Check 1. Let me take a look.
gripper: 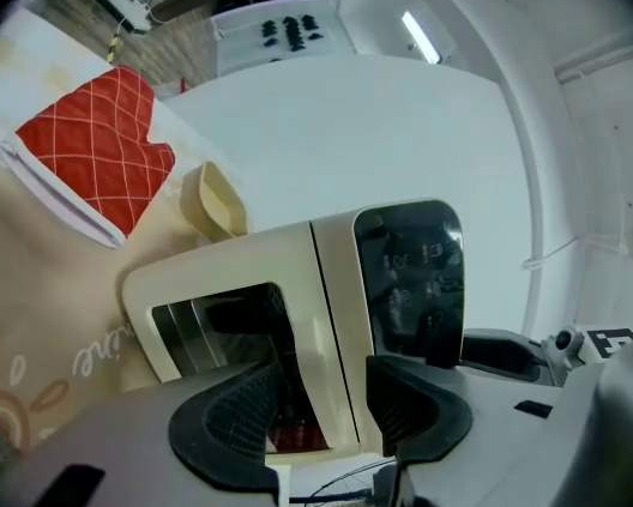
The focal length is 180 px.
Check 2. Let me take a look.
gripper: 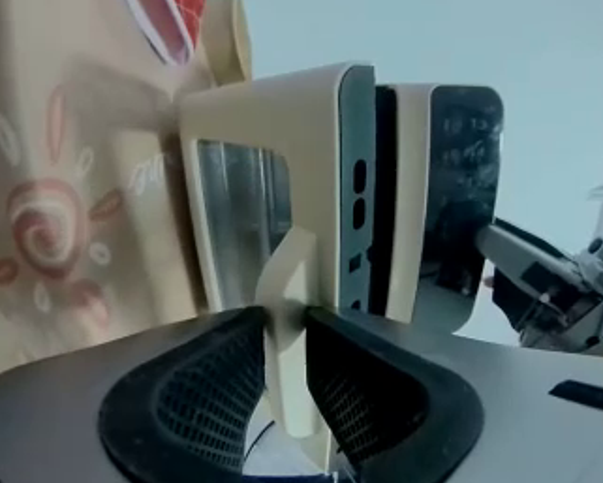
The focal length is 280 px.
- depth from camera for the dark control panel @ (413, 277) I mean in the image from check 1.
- 0.100 m
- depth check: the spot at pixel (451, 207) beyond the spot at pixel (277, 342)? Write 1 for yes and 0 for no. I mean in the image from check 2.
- 1
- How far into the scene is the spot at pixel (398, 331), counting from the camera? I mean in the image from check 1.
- 0.103 m
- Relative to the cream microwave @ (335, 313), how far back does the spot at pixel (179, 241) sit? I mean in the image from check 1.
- 0.122 m
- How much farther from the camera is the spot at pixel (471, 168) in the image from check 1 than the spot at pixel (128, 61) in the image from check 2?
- 0.453 m
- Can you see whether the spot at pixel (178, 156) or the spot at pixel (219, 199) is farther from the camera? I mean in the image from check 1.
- the spot at pixel (219, 199)
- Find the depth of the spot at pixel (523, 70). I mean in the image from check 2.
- 0.619 m
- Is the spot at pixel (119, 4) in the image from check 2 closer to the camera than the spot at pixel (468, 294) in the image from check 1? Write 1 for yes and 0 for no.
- 1
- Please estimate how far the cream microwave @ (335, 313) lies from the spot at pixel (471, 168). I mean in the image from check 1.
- 0.895 m
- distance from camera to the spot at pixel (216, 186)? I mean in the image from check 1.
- 0.319 m
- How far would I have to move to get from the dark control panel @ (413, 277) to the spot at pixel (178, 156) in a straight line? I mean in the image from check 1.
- 0.356 m
